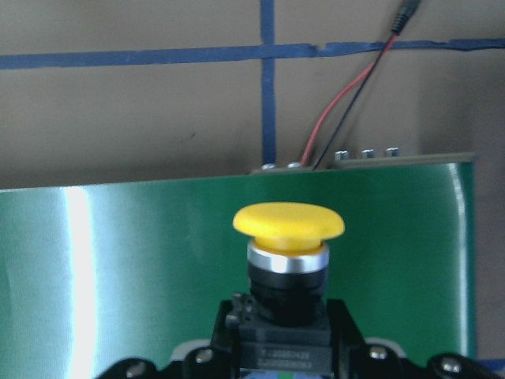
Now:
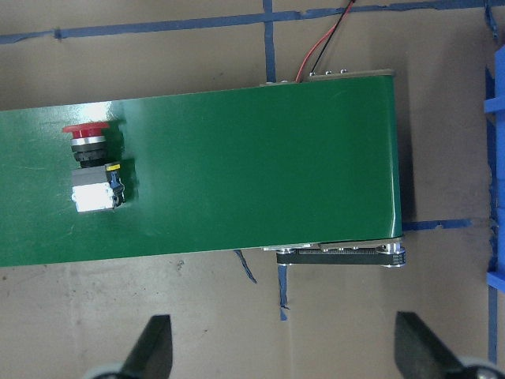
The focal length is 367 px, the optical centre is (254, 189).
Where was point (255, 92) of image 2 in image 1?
[246, 186]
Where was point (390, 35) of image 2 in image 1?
[449, 86]
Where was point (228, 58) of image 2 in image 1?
[205, 110]
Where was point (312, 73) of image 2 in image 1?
[332, 140]
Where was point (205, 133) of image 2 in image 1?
[159, 249]
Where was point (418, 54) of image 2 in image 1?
[488, 115]
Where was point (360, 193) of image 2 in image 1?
[415, 355]
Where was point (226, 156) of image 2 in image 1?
[193, 289]
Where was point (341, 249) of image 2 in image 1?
out of view
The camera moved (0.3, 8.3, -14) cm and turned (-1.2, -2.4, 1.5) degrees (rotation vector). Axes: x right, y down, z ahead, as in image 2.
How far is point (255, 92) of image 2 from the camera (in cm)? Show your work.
In image 1: (246, 186)
Lens distortion: small
Corrected for the turn = (246, 186) rotated by (1.2, 2.4, -1.5) degrees = (261, 178)
Shift in y = 178 - 92 = 86 px
Pixels from centre = 178 - 189 = -11 px
Depth = (focal length × move down - pixels from centre × move ahead) / shift = (367 × 8.3 - (-11) × (-14)) / 86 = (3046.1 - 154) / 86 = 2892.1 / 86 = 33.6 cm
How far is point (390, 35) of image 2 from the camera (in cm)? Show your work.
In image 1: (449, 86)
Lens distortion: small
Corrected for the turn = (449, 86) rotated by (1.2, 2.4, -1.5) degrees = (468, 70)
Shift in x = 468 - 390 = 78 px
Pixels from centre = 468 - 254 = 214 px
Depth = (focal length × move right - pixels from centre × move ahead) / shift = (367 × 0.3 - 214 × (-14)) / 78 = (110.1 - (-2996)) / 78 = 3106.1 / 78 = 39.8 cm
